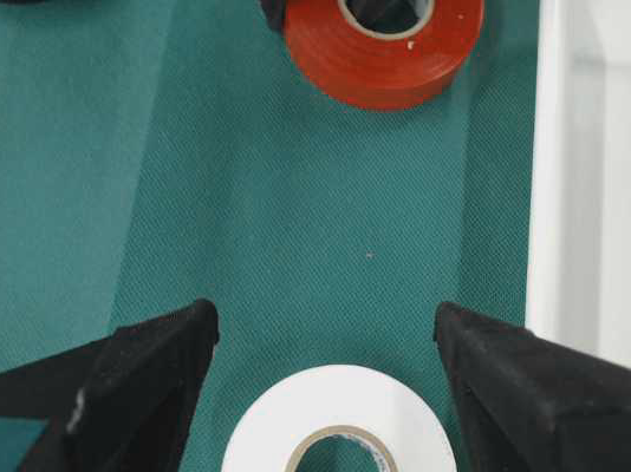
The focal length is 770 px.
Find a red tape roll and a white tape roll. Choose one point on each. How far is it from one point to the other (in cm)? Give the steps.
Red tape roll: at (366, 70), depth ≈ 27.2 cm
White tape roll: at (351, 401), depth ≈ 24.8 cm
Difference in the image plane ≈ 11.5 cm
Depth difference = 27.2 − 24.8 = 2.4 cm
Distance = √(difference in the image plane² + depth difference²) = √(11.5² + 2.4²) = 11.7 cm
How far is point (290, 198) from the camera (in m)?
0.281
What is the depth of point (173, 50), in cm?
28.8
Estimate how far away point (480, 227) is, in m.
0.286
